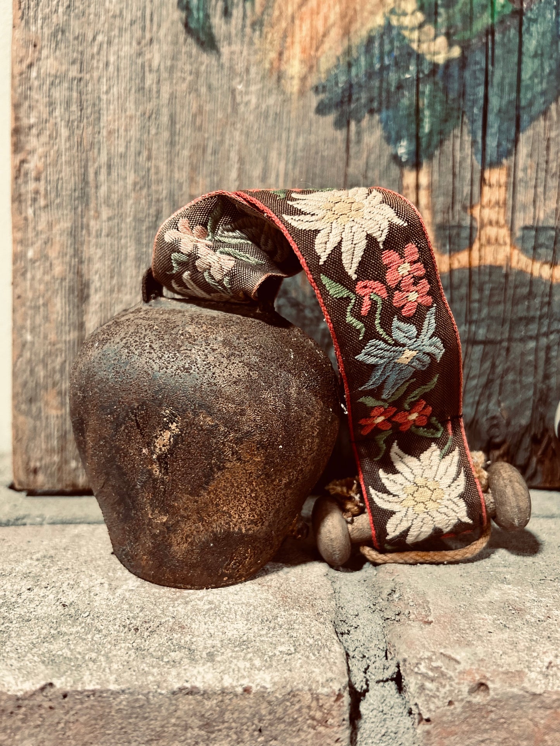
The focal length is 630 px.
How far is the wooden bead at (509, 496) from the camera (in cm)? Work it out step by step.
Opposite edges: (503, 461), (514, 531)
True size ≈ 2.8 cm
Apparent size = √((514 - 503)² + (531 - 461)²) = 71 px
Depth = focal length · true size / apparent size = 630 · 2.8 / 71 = 24.8 cm
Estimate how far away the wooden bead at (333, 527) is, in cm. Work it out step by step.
Opposite edges: (322, 496), (339, 566)
True size ≈ 2.8 cm
Apparent size = √((339 - 322)² + (566 - 496)²) = 72 px
Depth = focal length · true size / apparent size = 630 · 2.8 / 72 = 24.5 cm
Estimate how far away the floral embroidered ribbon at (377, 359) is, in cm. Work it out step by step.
Opposite edges: (206, 194), (480, 525)
True size ≈ 16.5 cm
Apparent size = √((480 - 206)² + (525 - 194)²) = 430 px
Depth = focal length · true size / apparent size = 630 · 16.5 / 430 = 24.2 cm
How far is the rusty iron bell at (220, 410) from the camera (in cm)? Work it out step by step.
Opposite edges: (150, 273), (150, 582)
True size ≈ 11.2 cm
Apparent size = 582 - 273 = 309 px
Depth = focal length · true size / apparent size = 630 · 11.2 / 309 = 22.8 cm
